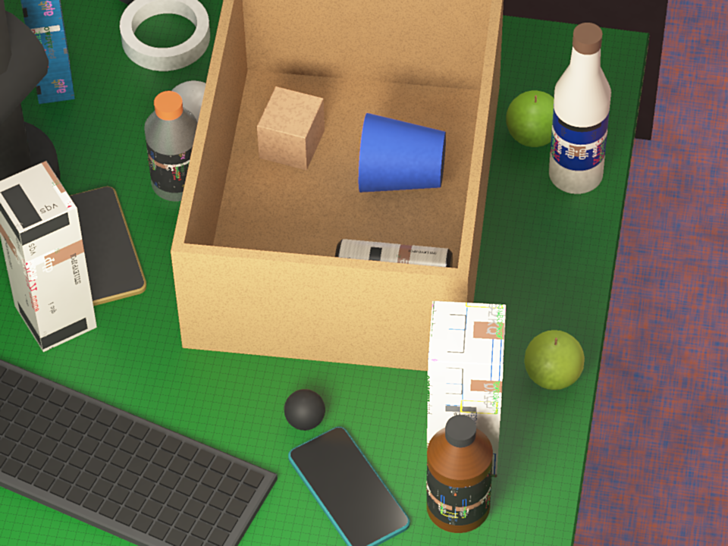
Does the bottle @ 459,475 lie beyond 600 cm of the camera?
Nope

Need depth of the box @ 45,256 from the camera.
261 cm

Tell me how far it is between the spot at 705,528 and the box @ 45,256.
109 cm

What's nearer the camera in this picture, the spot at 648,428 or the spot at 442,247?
The spot at 442,247

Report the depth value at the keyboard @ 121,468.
262 cm

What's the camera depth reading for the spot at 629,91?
293 cm

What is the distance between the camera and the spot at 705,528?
331 cm

